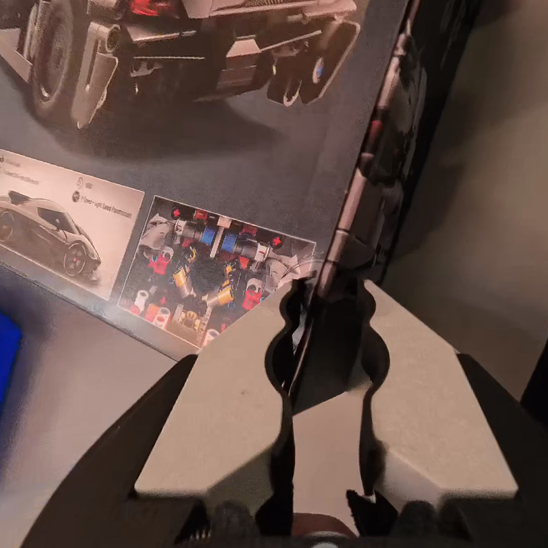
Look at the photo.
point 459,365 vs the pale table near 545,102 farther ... pale table near 545,102
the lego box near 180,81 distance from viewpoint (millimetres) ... 197
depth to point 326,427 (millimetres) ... 195
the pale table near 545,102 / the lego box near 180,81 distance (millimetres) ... 175
